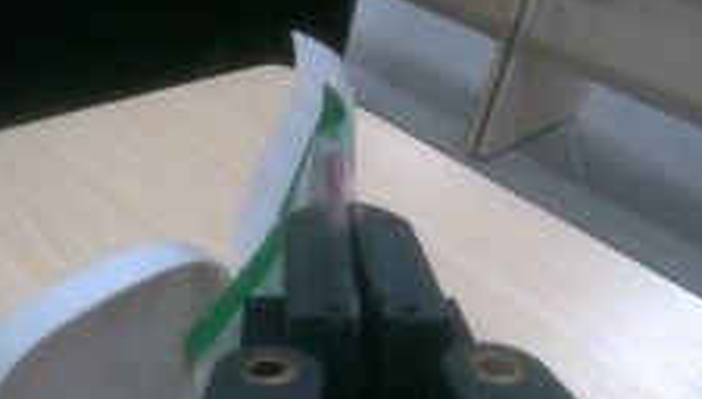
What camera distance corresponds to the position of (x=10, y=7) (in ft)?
2.48

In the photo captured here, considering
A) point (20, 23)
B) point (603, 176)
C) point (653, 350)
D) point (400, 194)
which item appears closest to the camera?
point (653, 350)

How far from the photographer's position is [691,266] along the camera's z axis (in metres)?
1.85

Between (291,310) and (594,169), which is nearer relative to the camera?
(291,310)

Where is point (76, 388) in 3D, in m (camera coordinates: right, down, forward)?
(-0.063, 0.043, 0.149)

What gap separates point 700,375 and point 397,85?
198.7 centimetres

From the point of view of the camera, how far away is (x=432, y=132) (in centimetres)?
213.8

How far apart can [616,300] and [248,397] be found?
0.46m

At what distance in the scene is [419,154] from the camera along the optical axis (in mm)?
601

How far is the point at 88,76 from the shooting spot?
0.90 meters

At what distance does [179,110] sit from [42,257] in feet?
0.71

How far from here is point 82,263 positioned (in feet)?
1.31

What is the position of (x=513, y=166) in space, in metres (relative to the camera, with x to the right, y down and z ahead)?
(0.476, -0.098, 2.097)

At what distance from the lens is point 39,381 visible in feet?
0.45

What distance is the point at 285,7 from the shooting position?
3.888ft

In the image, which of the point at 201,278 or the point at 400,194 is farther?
the point at 400,194

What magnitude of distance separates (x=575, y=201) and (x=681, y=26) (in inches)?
22.19

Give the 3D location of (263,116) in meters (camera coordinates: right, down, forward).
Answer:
(-0.078, -0.073, 0.594)

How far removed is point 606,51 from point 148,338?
1.77m

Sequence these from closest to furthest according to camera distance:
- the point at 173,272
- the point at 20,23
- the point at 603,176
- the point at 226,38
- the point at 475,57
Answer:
the point at 173,272 < the point at 20,23 < the point at 226,38 < the point at 603,176 < the point at 475,57

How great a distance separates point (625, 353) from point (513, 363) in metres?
0.40

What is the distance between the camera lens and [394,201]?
0.53 meters
